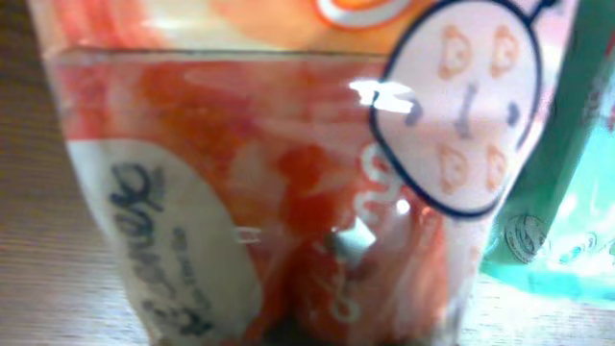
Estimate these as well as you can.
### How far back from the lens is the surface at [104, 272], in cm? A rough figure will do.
Roughly 11 centimeters from the viewpoint.

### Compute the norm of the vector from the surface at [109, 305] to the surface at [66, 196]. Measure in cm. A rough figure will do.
The distance is about 4 centimeters.

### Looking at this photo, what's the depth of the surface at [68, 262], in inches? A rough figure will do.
Somewhere near 4 inches.

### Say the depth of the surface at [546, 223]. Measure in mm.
Around 74 millimeters.

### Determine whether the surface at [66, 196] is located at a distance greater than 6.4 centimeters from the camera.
Yes.

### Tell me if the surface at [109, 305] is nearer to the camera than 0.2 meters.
Yes.

